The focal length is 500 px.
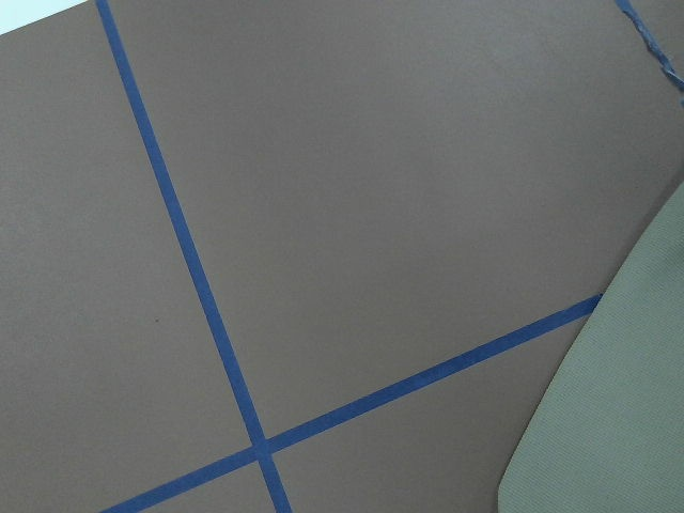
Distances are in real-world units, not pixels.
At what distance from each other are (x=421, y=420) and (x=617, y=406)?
13.3 centimetres

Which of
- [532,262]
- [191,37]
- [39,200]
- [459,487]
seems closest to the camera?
[459,487]

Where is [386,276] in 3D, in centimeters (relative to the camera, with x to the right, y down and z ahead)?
(3.2, 1.2, 36.5)

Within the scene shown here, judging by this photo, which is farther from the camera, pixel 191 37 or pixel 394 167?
pixel 191 37

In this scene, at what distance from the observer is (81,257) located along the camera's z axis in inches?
14.79

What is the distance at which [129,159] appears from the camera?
39.2 centimetres

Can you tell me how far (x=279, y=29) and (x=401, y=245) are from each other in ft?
0.69

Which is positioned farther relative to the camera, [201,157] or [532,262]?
[201,157]

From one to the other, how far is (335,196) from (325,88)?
92mm

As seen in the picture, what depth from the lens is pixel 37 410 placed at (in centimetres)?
35.1

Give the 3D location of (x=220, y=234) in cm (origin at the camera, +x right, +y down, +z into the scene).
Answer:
(-9.2, -1.9, 37.6)

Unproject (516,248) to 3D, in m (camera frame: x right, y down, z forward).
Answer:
(0.128, -0.008, 0.366)

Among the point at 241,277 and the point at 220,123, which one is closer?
the point at 241,277

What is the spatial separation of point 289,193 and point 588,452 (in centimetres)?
27.7

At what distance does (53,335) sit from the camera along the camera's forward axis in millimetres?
363

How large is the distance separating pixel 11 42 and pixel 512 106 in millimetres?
421

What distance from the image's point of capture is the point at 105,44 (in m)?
0.42

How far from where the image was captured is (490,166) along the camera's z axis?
38.1cm

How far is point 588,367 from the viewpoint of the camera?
1.125 feet

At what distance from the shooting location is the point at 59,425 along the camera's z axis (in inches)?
13.72

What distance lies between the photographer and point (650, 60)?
15.57 inches

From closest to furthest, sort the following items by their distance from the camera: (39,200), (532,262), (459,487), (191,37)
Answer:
(459,487) → (532,262) → (39,200) → (191,37)

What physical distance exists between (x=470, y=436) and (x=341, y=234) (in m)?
0.17
